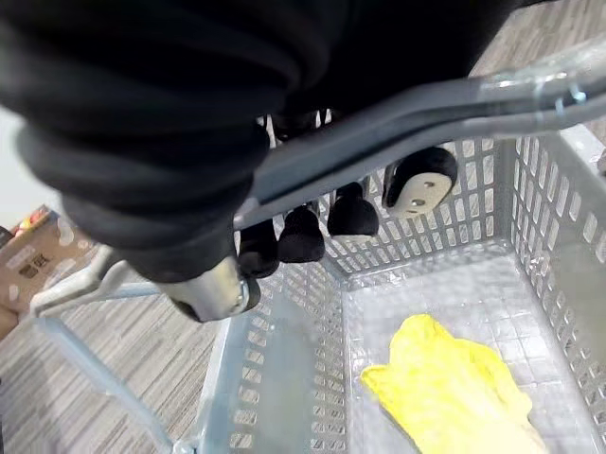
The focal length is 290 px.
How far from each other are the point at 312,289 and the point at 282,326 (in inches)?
3.02

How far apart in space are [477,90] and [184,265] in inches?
3.09

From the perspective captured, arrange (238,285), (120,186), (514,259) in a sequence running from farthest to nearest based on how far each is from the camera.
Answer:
(514,259) → (238,285) → (120,186)

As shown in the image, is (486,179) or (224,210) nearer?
(224,210)

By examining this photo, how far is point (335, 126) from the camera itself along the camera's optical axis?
72mm

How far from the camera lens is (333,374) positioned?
32.8cm

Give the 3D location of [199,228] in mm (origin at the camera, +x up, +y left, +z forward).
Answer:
(2, 20, 59)

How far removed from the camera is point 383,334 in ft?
1.139

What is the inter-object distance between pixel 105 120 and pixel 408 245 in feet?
1.182

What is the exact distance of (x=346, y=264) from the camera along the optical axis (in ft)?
1.290

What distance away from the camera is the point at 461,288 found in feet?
1.079

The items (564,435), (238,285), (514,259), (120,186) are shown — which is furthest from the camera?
(514,259)

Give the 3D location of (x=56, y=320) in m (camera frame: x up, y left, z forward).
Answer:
(-0.041, 0.118, 0.140)

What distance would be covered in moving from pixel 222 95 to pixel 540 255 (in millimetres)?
310

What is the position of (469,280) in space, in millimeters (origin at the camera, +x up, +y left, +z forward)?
(-49, -199, 328)

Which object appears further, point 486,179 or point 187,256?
point 486,179

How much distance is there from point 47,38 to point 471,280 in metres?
0.381

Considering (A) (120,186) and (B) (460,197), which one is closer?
(A) (120,186)

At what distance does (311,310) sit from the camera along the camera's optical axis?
0.328m

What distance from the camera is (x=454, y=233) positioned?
0.336m

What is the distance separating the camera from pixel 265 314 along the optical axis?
265mm

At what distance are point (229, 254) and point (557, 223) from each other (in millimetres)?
241

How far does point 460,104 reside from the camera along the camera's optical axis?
0.066m
